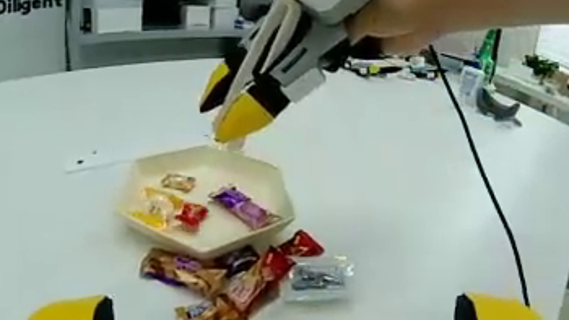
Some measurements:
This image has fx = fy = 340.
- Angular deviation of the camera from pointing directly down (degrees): 63 degrees
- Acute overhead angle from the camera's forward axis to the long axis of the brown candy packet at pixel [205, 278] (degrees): 82 degrees
